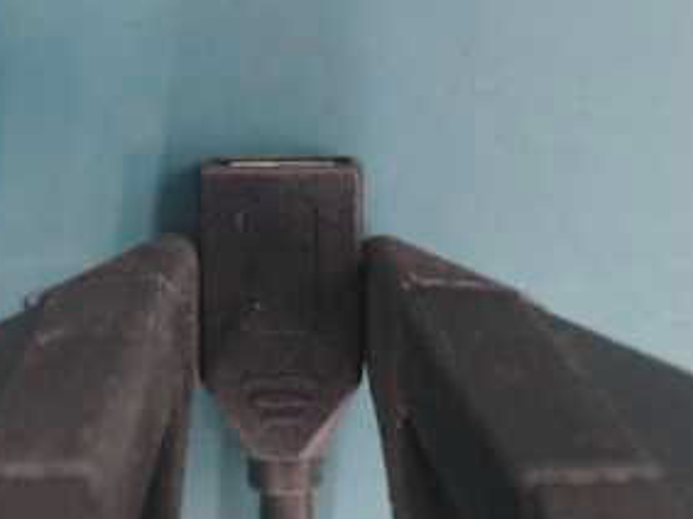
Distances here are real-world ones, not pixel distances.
(1) need distance the spot at pixel x=118, y=96 to the spot at pixel x=368, y=89
No need to be exact.
Solution: 1in.
(2) need distance the spot at pixel x=13, y=422 to the spot at pixel x=493, y=79
A) 5in
B) 8in
C) 3in
D) 14in
Solution: C) 3in
(3) need distance the spot at pixel x=273, y=363 to the spot at pixel x=686, y=118
A) 4in
B) 2in
Solution: B) 2in
(4) The spot at pixel x=686, y=118 further away than the spot at pixel x=13, y=422?
A) No
B) Yes
Solution: B) Yes
(5) What's the range from the camera to the spot at pixel x=368, y=89?
A) 6in
B) 3in
C) 1in
Solution: A) 6in
(6) What's the distance to the spot at pixel x=273, y=363 from the camera position?
A) 6in
B) 17in
C) 10in
Solution: A) 6in
